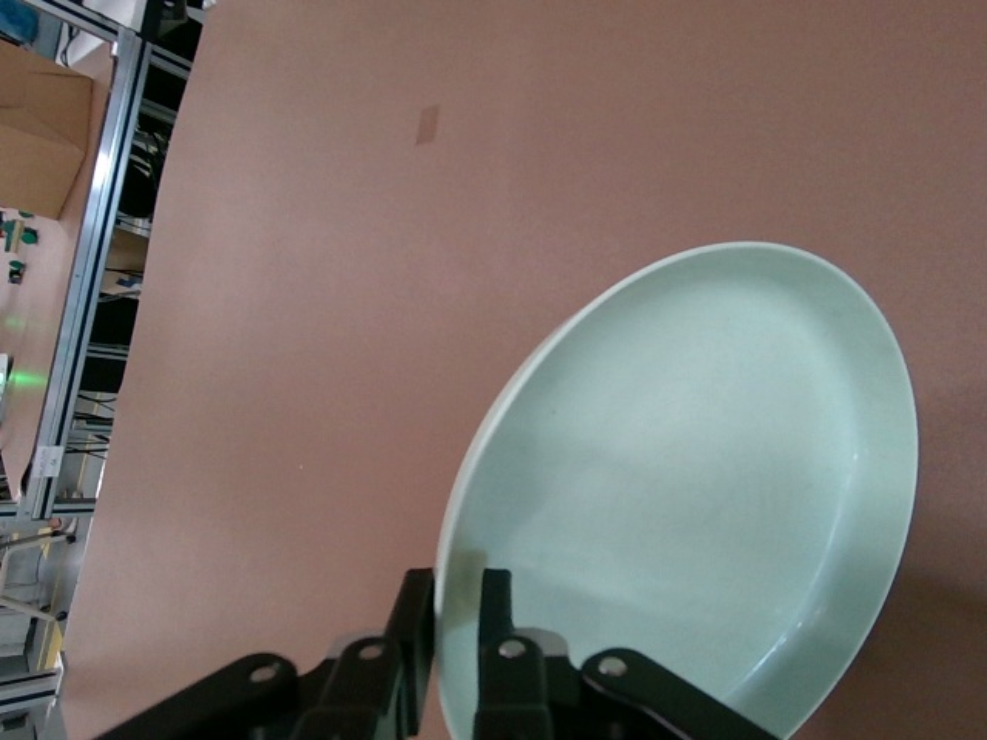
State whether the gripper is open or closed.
The gripper is slightly open, with its fingers on either side of the rim of a dish.
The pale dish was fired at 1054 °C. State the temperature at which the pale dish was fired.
The pale dish was fired at 1054 °C.
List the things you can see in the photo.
Pale green plate, black gripper fingers, brownish-pink tabletop, cardboard box, metal frame, cables
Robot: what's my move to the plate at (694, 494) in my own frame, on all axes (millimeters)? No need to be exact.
69mm right, 26mm up and 17mm forward
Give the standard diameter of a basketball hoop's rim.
18 inches (about 46 cm)
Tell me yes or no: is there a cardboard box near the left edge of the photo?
Yes, at the upper left.
